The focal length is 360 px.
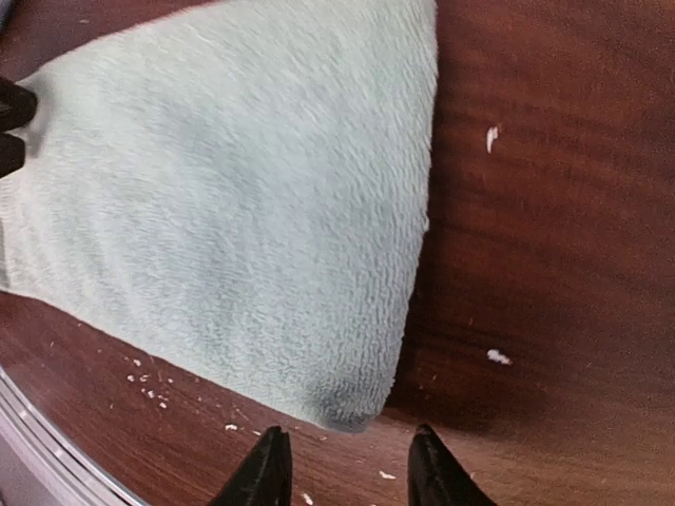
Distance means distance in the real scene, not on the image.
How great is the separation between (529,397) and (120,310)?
0.16 m

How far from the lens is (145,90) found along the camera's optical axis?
0.371ft

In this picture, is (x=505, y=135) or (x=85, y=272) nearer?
(x=505, y=135)

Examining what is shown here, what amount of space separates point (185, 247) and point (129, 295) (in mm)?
39

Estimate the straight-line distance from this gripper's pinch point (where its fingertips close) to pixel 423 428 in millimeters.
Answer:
30

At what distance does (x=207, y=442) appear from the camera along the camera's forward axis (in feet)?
0.47

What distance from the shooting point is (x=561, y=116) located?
0.295ft

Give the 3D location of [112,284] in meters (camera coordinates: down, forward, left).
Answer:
(0.014, 0.131, 0.098)

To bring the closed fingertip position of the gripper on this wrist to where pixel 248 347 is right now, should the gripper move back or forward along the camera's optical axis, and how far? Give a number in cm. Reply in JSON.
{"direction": "forward", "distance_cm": 2.3}

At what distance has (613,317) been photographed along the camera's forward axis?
0.09 m

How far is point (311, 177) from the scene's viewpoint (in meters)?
0.10

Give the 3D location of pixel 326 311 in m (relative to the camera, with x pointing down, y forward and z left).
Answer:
(0.018, 0.106, 0.005)

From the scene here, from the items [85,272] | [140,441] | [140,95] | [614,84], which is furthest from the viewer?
[140,441]

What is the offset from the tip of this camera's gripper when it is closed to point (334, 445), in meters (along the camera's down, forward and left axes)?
(0.020, 0.031, 0.005)

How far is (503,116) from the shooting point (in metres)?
0.10

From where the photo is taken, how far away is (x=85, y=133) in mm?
127

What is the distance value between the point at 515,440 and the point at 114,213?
0.18m

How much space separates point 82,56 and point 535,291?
0.21 m

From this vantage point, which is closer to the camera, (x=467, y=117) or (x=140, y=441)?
(x=467, y=117)

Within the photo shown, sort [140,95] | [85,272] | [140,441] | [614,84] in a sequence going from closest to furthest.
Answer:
[614,84], [140,95], [85,272], [140,441]

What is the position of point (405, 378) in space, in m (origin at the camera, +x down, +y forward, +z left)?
(0.043, 0.113, -0.021)

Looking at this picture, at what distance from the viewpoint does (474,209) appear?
0.332 ft

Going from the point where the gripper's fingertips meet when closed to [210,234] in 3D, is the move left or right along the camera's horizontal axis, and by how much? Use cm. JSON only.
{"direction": "left", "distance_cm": 4.6}

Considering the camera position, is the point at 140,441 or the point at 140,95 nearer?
the point at 140,95

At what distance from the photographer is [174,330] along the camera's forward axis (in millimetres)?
123

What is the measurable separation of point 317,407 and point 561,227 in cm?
9.5
